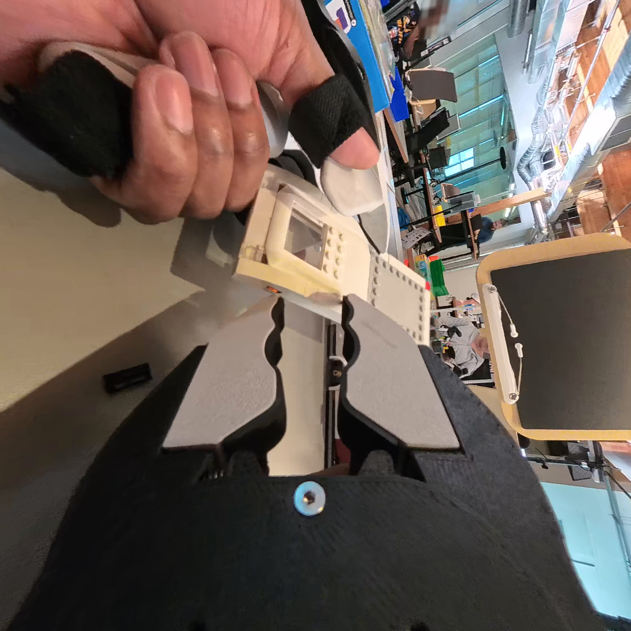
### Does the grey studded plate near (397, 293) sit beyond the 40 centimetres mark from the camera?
no

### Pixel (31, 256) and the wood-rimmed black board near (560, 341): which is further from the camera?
wood-rimmed black board near (560, 341)

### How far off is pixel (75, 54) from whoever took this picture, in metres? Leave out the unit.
0.066

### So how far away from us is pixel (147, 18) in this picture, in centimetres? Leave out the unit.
8.2

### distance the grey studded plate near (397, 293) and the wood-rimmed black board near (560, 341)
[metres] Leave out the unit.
0.454

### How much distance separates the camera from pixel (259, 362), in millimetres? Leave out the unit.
86

